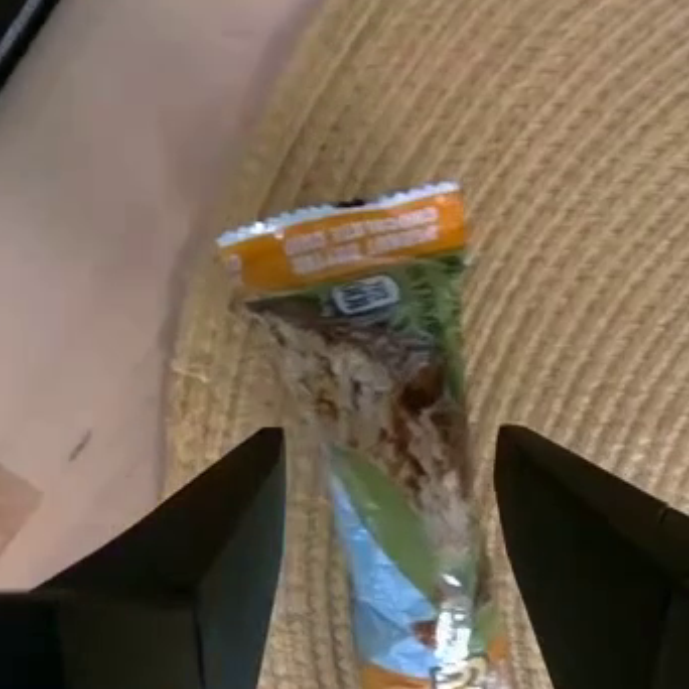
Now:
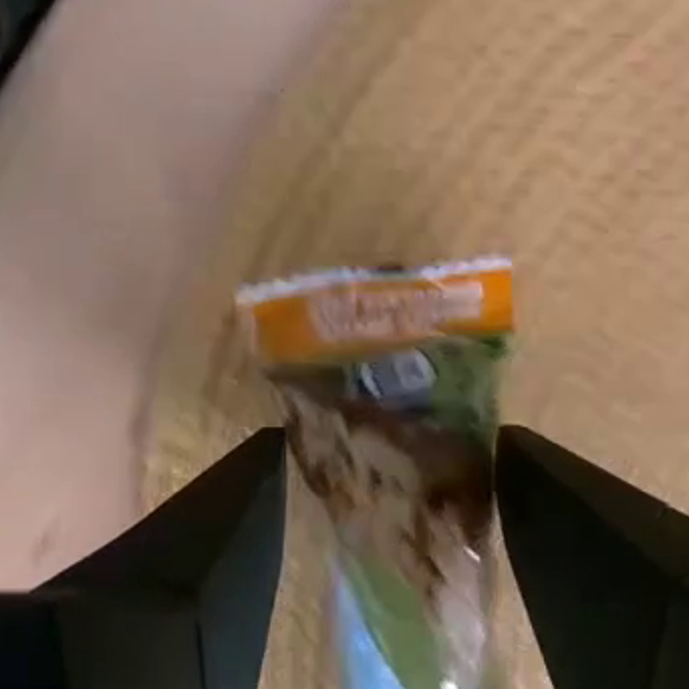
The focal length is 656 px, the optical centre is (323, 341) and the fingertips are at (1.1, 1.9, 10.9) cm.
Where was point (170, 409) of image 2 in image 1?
[197, 317]
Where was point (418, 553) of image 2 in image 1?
[400, 450]
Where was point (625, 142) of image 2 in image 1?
[609, 80]
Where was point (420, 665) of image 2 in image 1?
[412, 551]
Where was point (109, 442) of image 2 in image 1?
[139, 353]
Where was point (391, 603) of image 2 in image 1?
[380, 496]
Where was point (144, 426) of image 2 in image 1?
[174, 329]
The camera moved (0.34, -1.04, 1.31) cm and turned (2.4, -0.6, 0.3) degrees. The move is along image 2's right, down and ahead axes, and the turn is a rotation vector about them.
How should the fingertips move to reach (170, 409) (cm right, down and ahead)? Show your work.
Match in image 1: (197, 317)
Lens distortion: small
With the camera's turn undone = (197, 317) rotated by (-2.4, 0.6, -0.3) degrees = (204, 345)
Disparity in y = 345 - 409 = -64 px
Pixels from centre = 345 - 341 = 4 px
Depth = (focal length × move down - pixels from centre × move ahead) / disparity = (656 × (-1.04) - 4 × 1.31) / (-64) = (-682.24 - 5.24) / (-64) = -687.48 / (-64) = 10.7 cm
Right of the camera = (x - centre x) × depth / focal length = (170 - 323) × 10.7 / 656 = -2.5 cm
Down from the camera = (y - centre y) × depth / focal length = (409 - 341) × 10.7 / 656 = 1.1 cm
From the fingertips = (right, down, depth) - fingertips = (-2.5, 1.1, 10.7) - (1.1, 1.9, 10.9) = (-3.6, -0.8, -0.2) cm
Is that point where the fingertips would close? maybe
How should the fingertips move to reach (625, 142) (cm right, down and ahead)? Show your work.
Match in image 1: (609, 80)
Lens distortion: small
With the camera's turn undone = (609, 80) rotated by (-2.4, 0.6, -0.3) degrees = (611, 109)
Disparity in y = 109 - 142 = -33 px
Pixels from centre = 109 - 341 = -232 px
Depth = (focal length × move down - pixels from centre × move ahead) / disparity = (656 × (-1.04) - (-232) × 1.31) / (-33) = (-682.24 - (-303.92)) / (-33) = -378.32 / (-33) = 11.5 cm
Right of the camera = (x - centre x) × depth / focal length = (625 - 323) × 11.5 / 656 = 5.3 cm
Down from the camera = (y - centre y) × depth / focal length = (142 - 341) × 11.5 / 656 = -3.5 cm
From the fingertips = (right, down, depth) - fingertips = (5.3, -3.5, 11.5) - (1.1, 1.9, 10.9) = (4.2, -5.4, 0.6) cm
Is that point where the fingertips would close? no
